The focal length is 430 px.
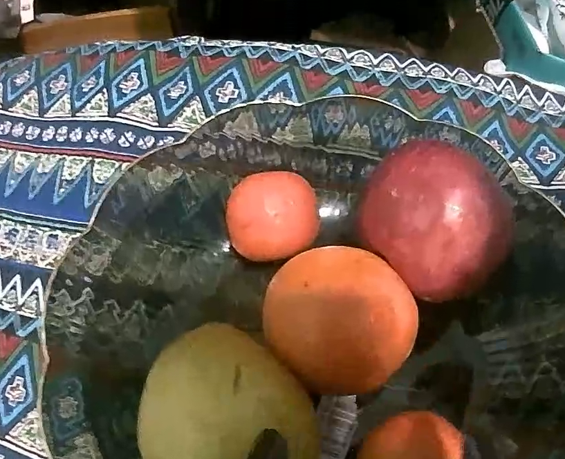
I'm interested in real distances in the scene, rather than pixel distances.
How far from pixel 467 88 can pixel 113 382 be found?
0.281 m

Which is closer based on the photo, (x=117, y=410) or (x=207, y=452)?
(x=207, y=452)

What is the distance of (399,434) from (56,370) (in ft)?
0.469

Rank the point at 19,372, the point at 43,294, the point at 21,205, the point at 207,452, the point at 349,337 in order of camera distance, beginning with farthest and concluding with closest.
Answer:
1. the point at 21,205
2. the point at 43,294
3. the point at 19,372
4. the point at 349,337
5. the point at 207,452

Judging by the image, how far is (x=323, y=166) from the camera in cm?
24.7

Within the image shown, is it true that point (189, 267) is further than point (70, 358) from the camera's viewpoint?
Yes

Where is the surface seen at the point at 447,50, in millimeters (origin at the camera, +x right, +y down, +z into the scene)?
(226, -283, 568)

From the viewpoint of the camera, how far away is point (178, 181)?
0.228m

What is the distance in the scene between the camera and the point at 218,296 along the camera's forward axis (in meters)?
0.215

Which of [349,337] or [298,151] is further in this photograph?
[298,151]

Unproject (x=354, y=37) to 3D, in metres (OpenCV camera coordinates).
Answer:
(0.112, -0.361, 0.724)

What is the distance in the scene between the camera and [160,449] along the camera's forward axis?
123mm

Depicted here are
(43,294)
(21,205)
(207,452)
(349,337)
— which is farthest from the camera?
(21,205)

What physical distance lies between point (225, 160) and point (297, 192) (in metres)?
0.057

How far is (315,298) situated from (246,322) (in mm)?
66

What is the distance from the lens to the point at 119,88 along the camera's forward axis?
10.86 inches

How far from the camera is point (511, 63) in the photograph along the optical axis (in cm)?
39.6

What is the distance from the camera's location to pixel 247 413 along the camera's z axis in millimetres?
123

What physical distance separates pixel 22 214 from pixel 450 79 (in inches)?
11.72

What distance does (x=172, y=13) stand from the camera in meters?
0.623

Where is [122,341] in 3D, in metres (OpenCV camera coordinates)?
(-0.085, 0.053, 0.203)

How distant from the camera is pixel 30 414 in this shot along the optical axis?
0.183 metres

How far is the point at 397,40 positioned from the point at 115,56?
54.9cm
